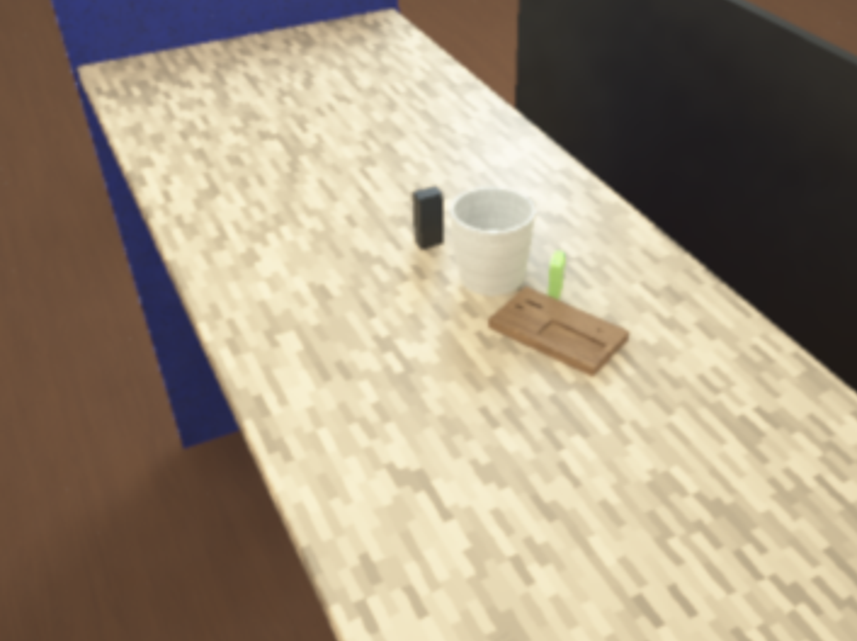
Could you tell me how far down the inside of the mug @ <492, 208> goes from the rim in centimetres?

9.1

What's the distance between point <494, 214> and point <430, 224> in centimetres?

8.1

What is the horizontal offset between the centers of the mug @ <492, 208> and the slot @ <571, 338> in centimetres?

15.7

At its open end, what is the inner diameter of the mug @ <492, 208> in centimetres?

9.0

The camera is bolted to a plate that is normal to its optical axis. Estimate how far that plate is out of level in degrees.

51

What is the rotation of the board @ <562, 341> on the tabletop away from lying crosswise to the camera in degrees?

39

